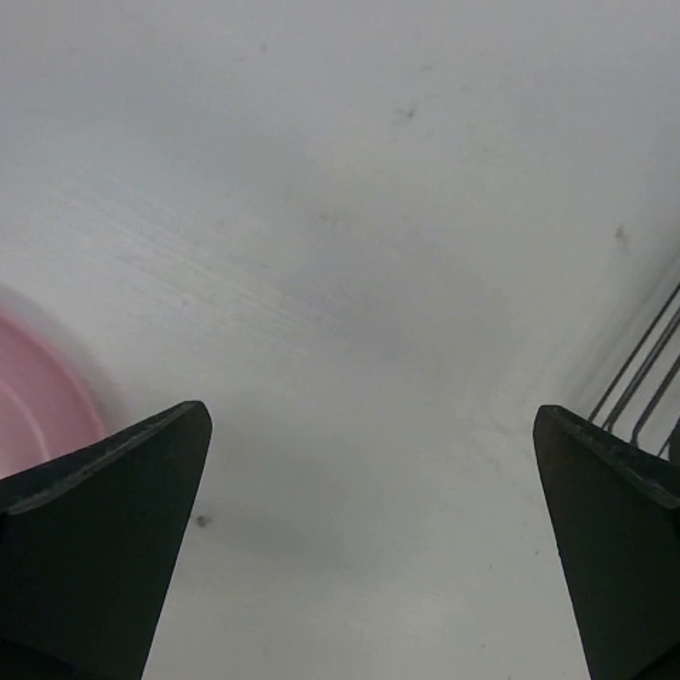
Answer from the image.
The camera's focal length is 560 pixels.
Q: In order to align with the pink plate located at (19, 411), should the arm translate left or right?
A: left
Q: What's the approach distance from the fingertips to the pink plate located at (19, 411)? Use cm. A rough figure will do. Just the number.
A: 6
